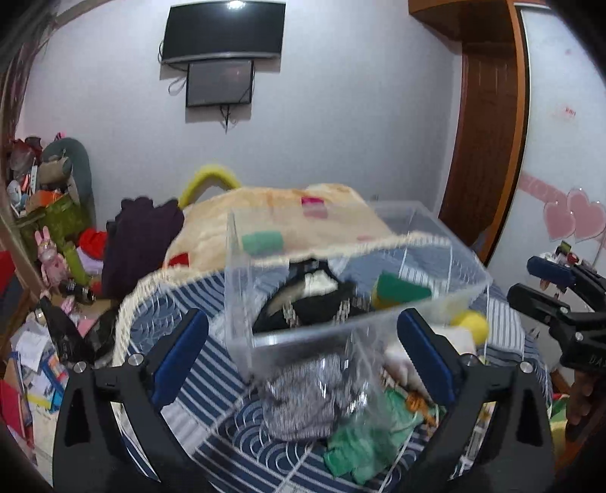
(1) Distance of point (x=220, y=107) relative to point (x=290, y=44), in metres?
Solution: roughly 0.614 m
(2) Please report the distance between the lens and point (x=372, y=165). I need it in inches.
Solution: 67.9 in or so.
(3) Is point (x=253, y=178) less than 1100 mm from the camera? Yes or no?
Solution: no
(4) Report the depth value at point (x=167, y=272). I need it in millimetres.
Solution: About 279 mm from the camera.
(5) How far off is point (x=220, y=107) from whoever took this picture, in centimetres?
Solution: 117.3 cm, roughly.
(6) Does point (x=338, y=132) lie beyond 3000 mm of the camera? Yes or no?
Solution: no
